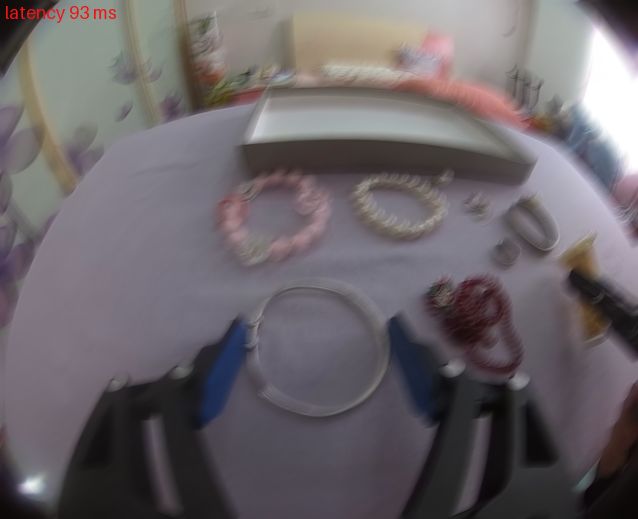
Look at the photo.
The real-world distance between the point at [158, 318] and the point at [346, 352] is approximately 0.113 m.
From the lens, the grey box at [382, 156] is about 0.193 m away.
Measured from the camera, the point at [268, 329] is 0.123 m away.
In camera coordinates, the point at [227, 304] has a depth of 0.131 m.
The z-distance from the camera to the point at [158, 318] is 0.125 m.
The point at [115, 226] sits 0.176 m from the camera.
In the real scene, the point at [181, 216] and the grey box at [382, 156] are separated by 0.177 m, point to point.
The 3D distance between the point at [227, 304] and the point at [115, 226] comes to 0.162 m.
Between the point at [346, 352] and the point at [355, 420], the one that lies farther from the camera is the point at [346, 352].
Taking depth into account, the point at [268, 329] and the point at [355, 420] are 0.064 m apart.
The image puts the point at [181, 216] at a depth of 0.177 m.
